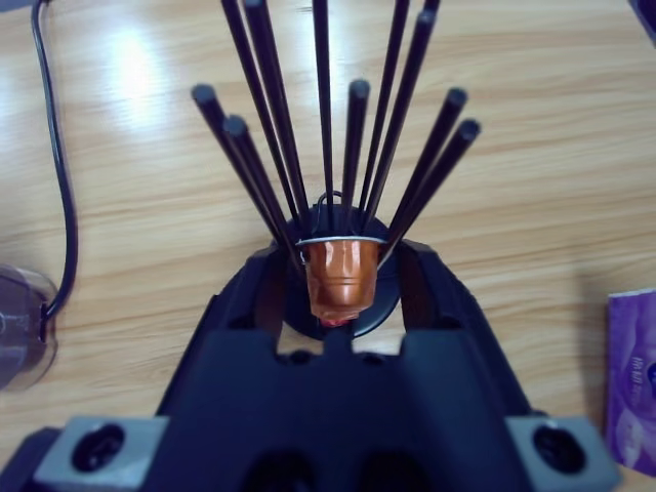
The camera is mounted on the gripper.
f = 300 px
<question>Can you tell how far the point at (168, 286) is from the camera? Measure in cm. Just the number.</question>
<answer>23.9</answer>
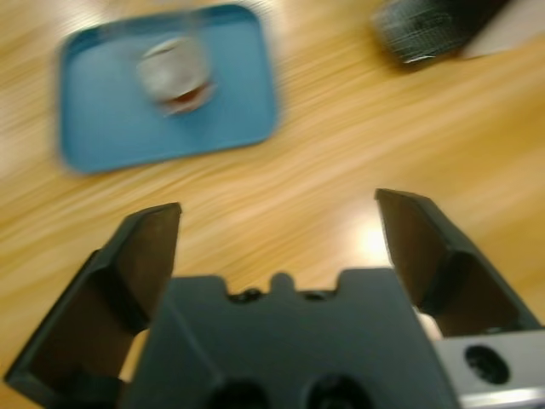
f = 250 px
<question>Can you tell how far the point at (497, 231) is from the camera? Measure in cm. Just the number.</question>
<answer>27.4</answer>
